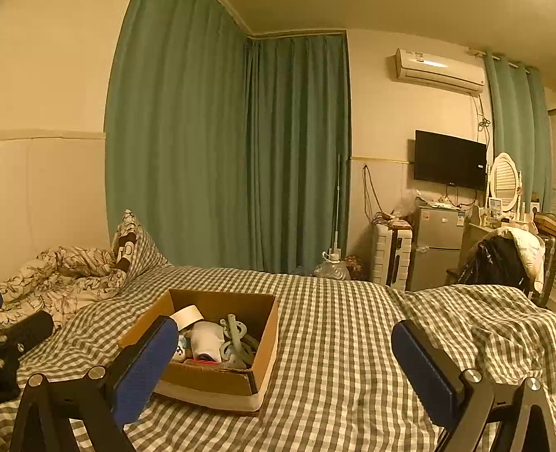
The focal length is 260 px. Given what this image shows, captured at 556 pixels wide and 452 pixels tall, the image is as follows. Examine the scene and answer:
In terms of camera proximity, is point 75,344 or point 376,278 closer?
point 75,344

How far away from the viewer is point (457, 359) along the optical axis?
33.8 centimetres

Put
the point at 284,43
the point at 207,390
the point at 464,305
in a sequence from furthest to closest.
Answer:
1. the point at 284,43
2. the point at 464,305
3. the point at 207,390

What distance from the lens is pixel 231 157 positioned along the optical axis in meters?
2.03

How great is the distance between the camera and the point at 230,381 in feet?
0.90

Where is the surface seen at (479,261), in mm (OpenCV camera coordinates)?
(1058, 164, 1040)

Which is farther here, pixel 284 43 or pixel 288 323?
pixel 284 43

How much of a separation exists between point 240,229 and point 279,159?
743 millimetres

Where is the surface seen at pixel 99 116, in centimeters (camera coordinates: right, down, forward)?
(-69.0, -43.6, 75.2)

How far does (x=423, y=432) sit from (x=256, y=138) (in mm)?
2422

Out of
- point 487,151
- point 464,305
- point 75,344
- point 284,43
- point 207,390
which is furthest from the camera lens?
point 284,43

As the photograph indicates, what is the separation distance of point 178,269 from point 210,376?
24.55 inches

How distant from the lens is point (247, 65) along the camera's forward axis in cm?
221.3

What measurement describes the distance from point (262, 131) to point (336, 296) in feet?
6.79

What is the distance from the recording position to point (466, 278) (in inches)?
42.80

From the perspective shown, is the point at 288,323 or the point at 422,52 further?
the point at 422,52

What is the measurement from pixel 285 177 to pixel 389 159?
969 millimetres

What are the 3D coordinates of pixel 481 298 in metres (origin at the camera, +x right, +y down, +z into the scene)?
(0.536, 0.179, 0.499)

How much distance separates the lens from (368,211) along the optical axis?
217.6 centimetres

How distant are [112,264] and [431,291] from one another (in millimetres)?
968

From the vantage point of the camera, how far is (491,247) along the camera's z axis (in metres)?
0.99

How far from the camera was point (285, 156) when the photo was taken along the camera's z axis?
2348mm

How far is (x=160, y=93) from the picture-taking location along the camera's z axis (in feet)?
3.63
